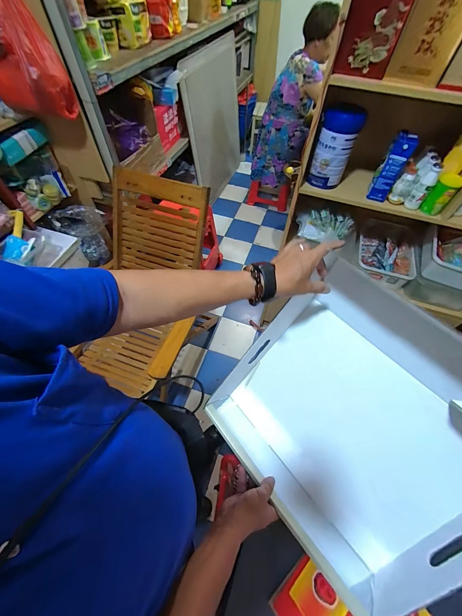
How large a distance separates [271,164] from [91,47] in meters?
1.299

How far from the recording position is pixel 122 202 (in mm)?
1103

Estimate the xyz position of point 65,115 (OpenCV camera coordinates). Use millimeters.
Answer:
(-598, -697, 900)

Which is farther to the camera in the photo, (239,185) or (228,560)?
(239,185)

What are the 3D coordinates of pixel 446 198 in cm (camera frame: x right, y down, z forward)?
(69.8, -35.7, 79.9)

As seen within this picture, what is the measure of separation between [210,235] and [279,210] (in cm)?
90.6

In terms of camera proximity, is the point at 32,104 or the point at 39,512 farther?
the point at 32,104

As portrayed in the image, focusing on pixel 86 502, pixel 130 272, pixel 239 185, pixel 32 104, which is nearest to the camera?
pixel 86 502

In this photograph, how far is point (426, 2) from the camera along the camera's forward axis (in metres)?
0.535

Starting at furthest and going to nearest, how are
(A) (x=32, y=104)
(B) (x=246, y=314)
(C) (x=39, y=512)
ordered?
(B) (x=246, y=314), (A) (x=32, y=104), (C) (x=39, y=512)

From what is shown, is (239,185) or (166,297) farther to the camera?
(239,185)

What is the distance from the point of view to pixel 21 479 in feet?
0.592

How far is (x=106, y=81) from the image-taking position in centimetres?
95.1

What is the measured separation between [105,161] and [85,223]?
12.81 inches

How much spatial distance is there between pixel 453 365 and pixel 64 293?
550 millimetres

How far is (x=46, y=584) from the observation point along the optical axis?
167mm

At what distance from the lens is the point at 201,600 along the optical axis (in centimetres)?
31.3

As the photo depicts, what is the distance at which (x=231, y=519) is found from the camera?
1.297 feet

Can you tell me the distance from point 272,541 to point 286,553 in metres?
0.033

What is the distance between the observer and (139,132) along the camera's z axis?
1255 mm

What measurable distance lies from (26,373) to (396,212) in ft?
3.580

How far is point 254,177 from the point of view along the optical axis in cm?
205.7

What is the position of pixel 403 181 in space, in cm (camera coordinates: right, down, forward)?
(57.0, -41.8, 81.5)
